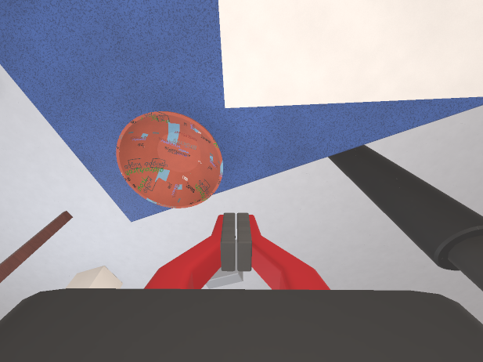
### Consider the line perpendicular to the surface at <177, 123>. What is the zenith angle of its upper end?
46 deg.

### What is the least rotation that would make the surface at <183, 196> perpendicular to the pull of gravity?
59 deg.

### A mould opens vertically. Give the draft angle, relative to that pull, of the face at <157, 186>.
37 deg.

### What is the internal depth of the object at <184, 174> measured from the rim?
3.5 cm.

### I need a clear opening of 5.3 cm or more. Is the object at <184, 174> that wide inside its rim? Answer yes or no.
Yes.

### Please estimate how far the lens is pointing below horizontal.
60 deg.

